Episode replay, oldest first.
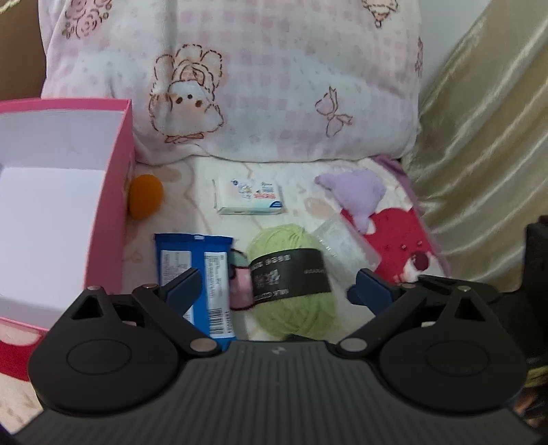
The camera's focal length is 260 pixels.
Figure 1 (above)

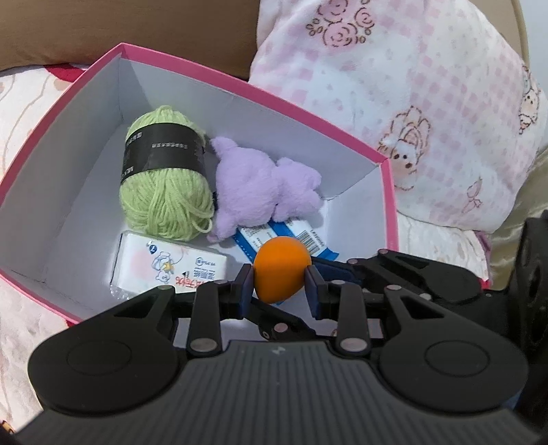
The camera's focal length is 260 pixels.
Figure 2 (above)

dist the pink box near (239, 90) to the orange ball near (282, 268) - 15.2 cm
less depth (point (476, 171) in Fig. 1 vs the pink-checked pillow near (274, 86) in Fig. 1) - The pink-checked pillow near (274, 86) in Fig. 1
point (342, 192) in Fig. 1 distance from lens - 36.7 cm
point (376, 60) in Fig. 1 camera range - 35.4 cm
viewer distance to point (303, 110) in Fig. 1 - 34.6 cm
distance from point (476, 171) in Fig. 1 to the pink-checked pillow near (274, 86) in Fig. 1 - 61.6 cm
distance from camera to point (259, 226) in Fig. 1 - 31.5 cm
